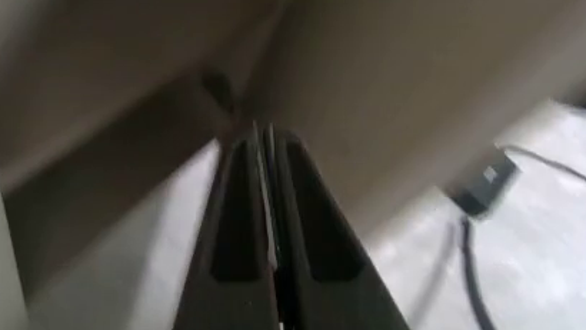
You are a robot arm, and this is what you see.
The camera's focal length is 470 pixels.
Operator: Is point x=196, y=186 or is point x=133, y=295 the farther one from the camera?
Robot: Point x=196, y=186.
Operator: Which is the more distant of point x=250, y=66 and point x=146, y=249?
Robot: Point x=146, y=249.
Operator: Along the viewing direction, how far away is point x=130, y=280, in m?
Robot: About 0.731 meters.
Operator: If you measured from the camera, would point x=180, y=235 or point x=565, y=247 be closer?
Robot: Point x=180, y=235.
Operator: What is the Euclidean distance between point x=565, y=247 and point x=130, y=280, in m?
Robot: About 0.915 meters.
